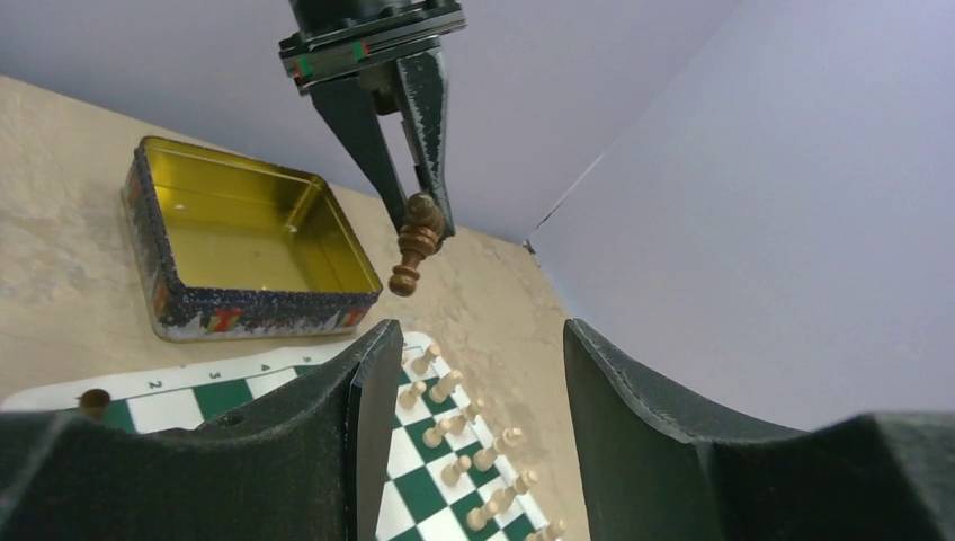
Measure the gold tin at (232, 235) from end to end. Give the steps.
Real size ≈ 17.8 cm
Endpoints: (134, 240), (352, 230)
Size in pixels = √((352 - 134)² + (240 - 230)²) = 218 px
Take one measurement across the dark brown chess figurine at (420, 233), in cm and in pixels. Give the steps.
Real size ≈ 4.1 cm
Endpoints: (404, 296), (430, 198)
Size in pixels = √((430 - 404)² + (296 - 198)²) = 101 px
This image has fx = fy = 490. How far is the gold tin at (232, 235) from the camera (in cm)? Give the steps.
Depth = focal length · real size / size in pixels = 490 · 17.8 / 218 = 40.0 cm
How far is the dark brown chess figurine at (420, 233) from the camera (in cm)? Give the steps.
Depth = focal length · real size / size in pixels = 490 · 4.1 / 101 = 19.9 cm
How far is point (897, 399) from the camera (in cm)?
51.4
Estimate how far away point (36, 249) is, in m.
0.327
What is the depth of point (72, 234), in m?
0.352
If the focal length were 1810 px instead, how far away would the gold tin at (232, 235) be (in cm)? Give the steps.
Depth = focal length · real size / size in pixels = 1810 · 17.8 / 218 = 147.8 cm
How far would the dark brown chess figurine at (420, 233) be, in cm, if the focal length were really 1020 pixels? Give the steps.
Depth = focal length · real size / size in pixels = 1020 · 4.1 / 101 = 41.4 cm
